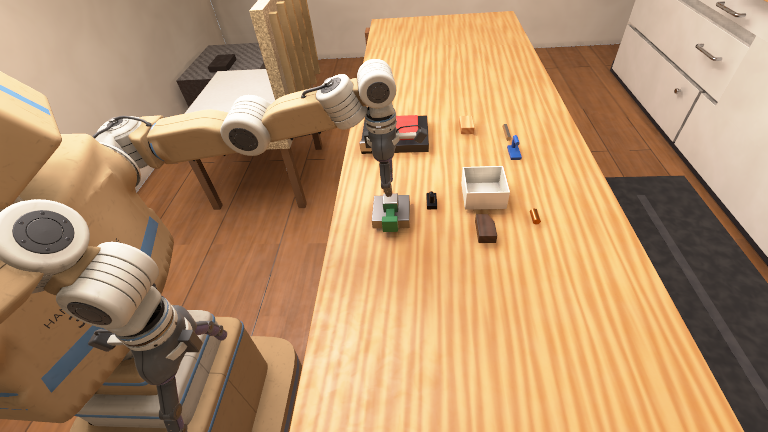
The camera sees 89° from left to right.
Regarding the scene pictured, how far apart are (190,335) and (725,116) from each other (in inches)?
93.45

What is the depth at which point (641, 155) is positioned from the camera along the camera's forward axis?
7.336 feet

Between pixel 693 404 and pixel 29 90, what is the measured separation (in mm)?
1127

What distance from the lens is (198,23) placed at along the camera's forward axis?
3.03 metres

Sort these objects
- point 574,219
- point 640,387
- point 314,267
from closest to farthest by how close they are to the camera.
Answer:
point 640,387, point 574,219, point 314,267

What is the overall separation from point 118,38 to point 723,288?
3215 mm

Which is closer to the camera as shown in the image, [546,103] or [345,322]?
[345,322]

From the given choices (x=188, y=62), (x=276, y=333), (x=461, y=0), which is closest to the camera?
(x=276, y=333)

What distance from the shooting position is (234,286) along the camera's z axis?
70.24 inches

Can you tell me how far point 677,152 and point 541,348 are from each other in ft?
7.01

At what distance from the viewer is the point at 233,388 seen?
41.13 inches

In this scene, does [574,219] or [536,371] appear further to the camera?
[574,219]

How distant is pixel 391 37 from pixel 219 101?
88.7 cm

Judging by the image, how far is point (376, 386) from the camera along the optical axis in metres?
0.68

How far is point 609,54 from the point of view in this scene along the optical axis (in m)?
3.17

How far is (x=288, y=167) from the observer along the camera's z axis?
1929 mm

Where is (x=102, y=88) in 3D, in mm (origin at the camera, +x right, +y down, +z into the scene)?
(-1503, -681, 2088)

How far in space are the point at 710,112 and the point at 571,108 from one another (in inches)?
32.11

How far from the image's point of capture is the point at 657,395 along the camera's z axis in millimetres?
634

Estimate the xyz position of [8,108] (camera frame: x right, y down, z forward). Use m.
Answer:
(-0.460, -0.132, 0.479)

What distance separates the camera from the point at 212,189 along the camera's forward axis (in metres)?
2.08

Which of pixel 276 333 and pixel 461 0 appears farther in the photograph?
pixel 461 0

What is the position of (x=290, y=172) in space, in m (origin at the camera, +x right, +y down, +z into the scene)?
(-0.466, -0.217, 1.951)
